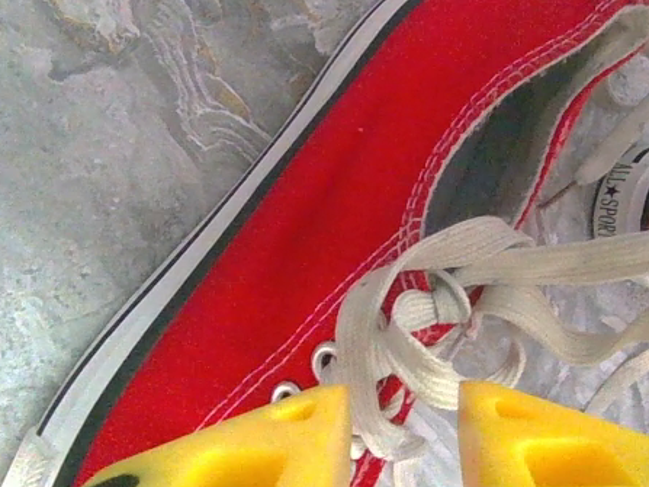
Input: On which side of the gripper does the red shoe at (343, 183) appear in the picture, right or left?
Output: left
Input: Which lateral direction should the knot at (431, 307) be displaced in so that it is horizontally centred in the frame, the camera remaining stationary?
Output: left
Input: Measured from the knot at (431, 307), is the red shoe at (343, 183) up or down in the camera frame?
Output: up
